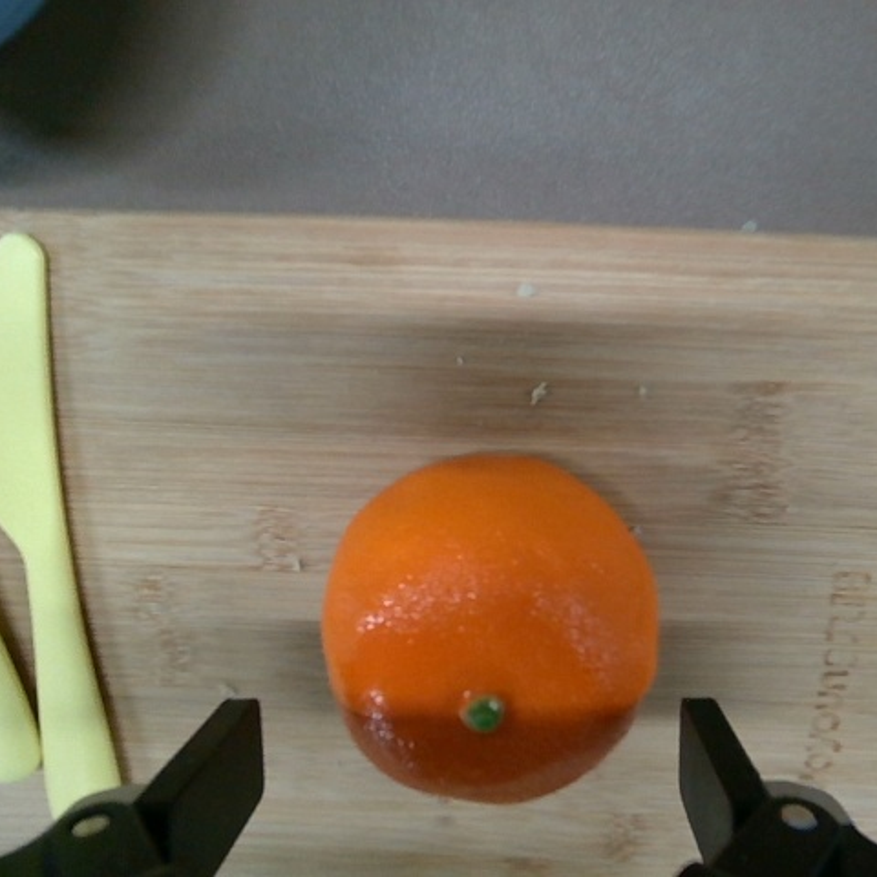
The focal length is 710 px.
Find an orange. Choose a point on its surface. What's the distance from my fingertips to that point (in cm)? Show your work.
Where the fingertips would meet: pixel (473, 714), depth: about 16.4 cm
Orange: pixel (488, 623), depth: about 13.5 cm
Forward = object depth - fingertip depth = 13.5 - 16.4 = -2.9 cm
Right of the fingertips: about 0.5 cm
Down from the fingertips: about -2.8 cm
Straight-line distance = sqrt(forward^2 + right^2 + down^2) = sqrt((-2.9)^2 + 0.5^2 + (-2.8)^2) = 4.1 cm
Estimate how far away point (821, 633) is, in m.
0.192
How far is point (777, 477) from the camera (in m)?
0.180
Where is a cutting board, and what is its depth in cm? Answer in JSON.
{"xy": [788, 459], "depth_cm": 17.8}
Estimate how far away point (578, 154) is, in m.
0.172
